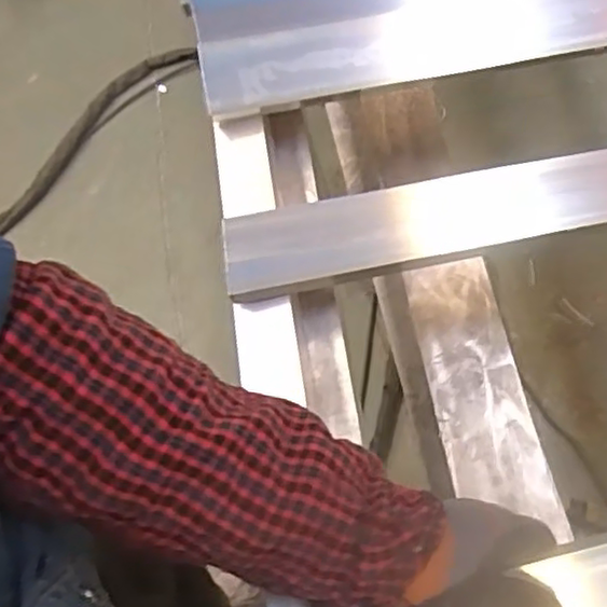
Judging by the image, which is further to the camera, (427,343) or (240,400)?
(427,343)

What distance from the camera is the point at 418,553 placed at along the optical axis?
428mm

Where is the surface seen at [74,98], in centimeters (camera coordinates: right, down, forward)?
(-62.3, -59.0, 211.2)

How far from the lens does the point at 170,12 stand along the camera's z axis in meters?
2.006

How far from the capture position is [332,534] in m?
0.420

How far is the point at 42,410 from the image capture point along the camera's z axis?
1.266ft

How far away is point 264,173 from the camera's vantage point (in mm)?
762

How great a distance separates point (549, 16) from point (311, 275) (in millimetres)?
384

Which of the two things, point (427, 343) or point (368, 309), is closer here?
point (427, 343)

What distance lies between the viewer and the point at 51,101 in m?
2.117

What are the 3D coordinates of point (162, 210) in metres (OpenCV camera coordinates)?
(-0.313, -0.225, 1.729)

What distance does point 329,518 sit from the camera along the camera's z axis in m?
0.419

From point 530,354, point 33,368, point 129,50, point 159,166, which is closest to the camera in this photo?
point 33,368

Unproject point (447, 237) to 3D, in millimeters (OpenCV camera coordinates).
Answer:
(134, -60, 616)

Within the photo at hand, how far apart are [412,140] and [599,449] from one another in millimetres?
778

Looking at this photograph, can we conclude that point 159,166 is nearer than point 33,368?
No

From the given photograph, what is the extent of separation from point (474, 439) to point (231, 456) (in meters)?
0.395

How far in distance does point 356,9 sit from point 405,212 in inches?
9.78

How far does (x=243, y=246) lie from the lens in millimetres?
642

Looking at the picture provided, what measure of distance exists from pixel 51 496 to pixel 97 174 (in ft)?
4.878

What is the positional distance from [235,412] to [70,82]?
6.264ft

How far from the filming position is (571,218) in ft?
1.955

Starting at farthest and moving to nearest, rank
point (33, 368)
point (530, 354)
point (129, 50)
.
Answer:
point (129, 50)
point (530, 354)
point (33, 368)
